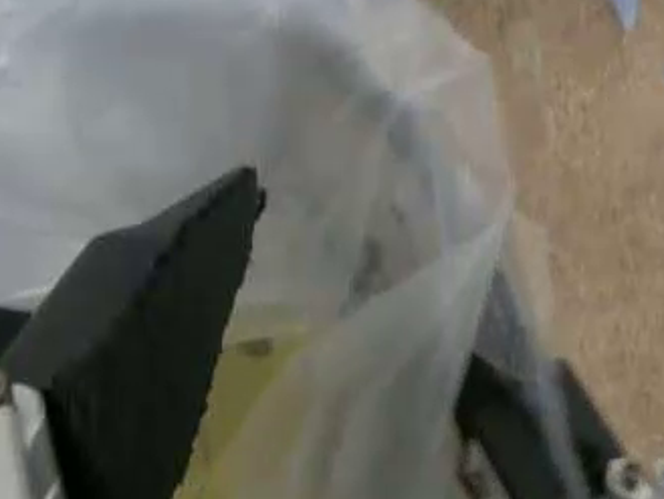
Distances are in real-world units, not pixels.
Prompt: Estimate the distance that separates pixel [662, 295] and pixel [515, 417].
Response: About 41.5 cm.

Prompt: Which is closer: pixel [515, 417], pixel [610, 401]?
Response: Looks like pixel [515, 417].

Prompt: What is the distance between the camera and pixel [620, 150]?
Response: The depth is 53.1 cm.

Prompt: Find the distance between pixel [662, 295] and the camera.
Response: Roughly 51.2 cm.

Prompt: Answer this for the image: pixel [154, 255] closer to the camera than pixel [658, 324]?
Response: Yes

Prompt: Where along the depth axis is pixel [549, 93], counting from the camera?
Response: It's 52.3 cm away.

